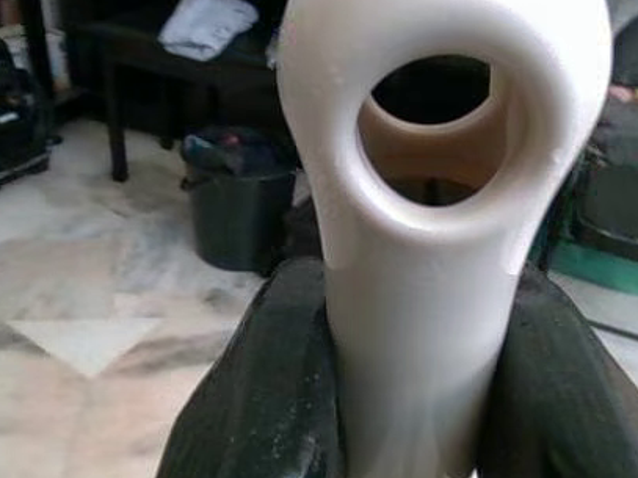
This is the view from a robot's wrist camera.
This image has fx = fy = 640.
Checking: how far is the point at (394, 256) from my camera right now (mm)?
60
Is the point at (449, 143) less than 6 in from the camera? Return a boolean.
True
